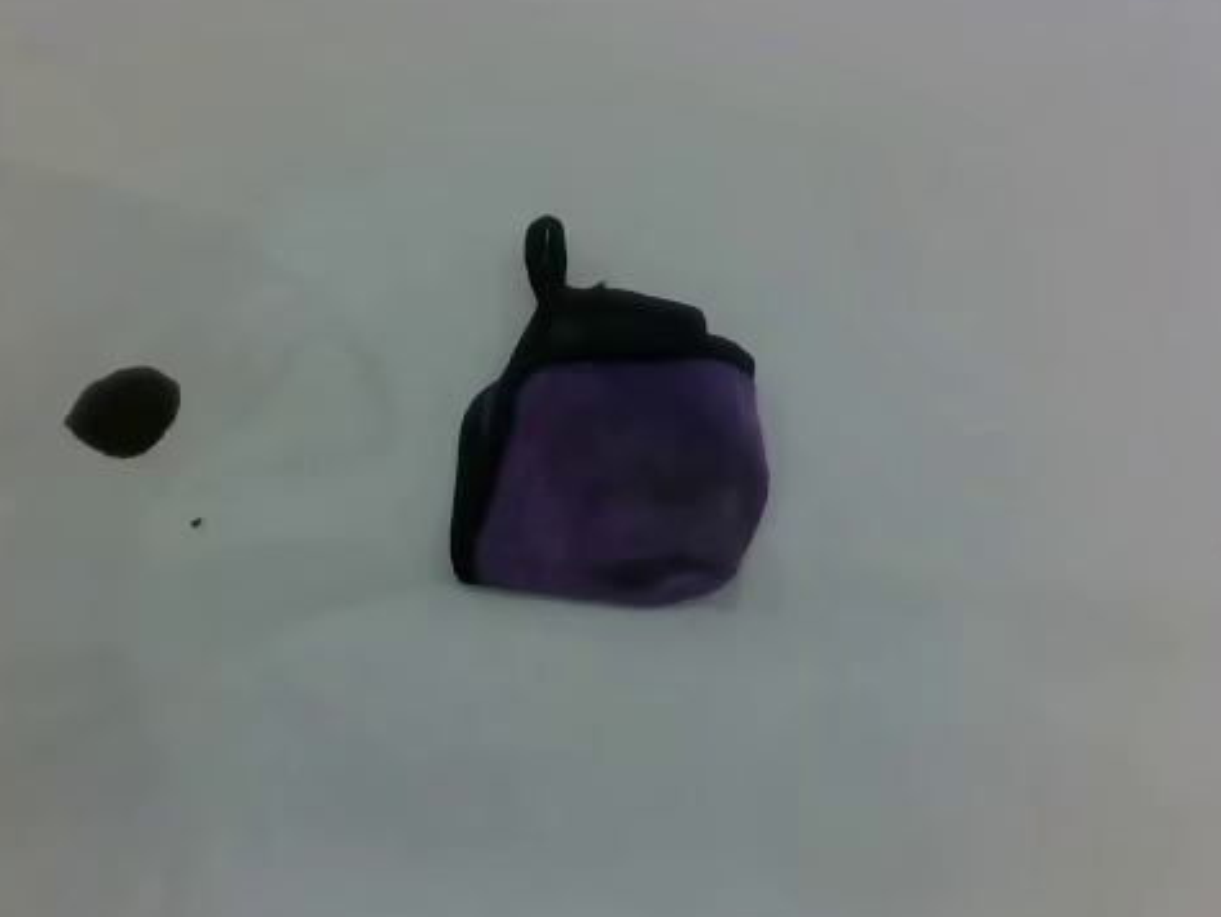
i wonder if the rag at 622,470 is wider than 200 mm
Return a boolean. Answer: False
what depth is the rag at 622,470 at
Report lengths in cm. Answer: 56.2 cm
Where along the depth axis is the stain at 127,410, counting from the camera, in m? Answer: 0.619 m
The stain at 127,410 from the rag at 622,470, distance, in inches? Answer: 7.9 in
